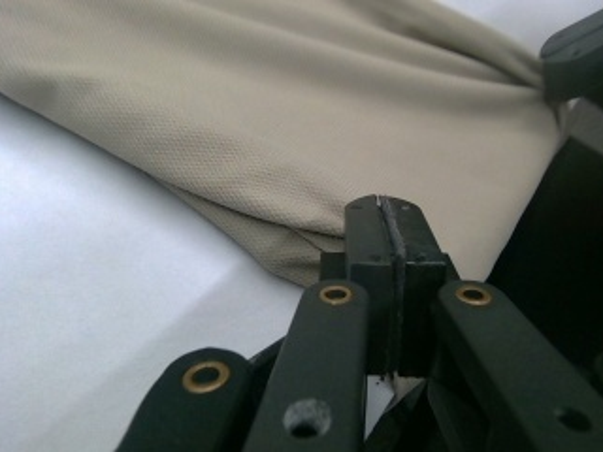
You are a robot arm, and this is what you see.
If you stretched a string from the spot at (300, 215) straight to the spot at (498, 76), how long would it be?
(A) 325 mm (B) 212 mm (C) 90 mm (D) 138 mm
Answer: (D)
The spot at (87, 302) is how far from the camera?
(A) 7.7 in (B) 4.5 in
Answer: (B)
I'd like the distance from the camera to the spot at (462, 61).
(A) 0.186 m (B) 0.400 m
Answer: (A)
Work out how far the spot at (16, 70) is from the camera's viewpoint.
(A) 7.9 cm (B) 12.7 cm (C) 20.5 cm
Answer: (B)
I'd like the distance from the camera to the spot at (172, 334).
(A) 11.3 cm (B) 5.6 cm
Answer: (A)
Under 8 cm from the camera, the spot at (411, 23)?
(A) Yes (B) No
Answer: (B)
